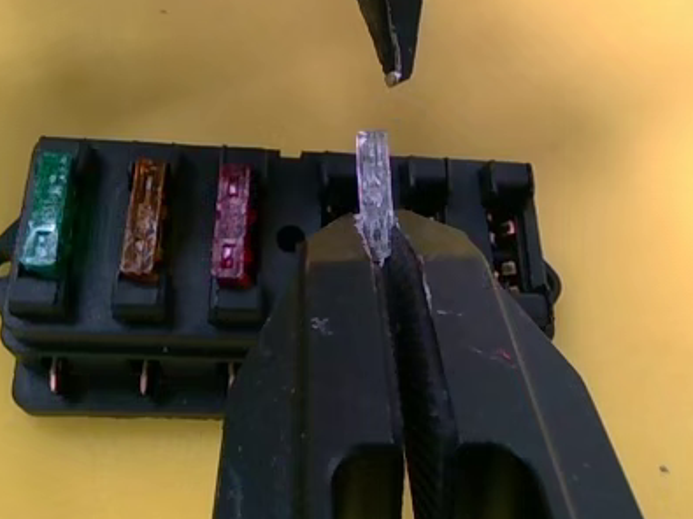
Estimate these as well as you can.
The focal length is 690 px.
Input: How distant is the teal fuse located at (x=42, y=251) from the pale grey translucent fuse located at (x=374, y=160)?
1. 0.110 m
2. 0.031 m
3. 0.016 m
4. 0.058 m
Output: 4
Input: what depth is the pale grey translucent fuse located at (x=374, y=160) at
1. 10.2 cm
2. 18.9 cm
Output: 1
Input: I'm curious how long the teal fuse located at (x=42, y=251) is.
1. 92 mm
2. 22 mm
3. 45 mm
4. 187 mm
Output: 2
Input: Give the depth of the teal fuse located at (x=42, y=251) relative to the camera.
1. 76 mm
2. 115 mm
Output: 2
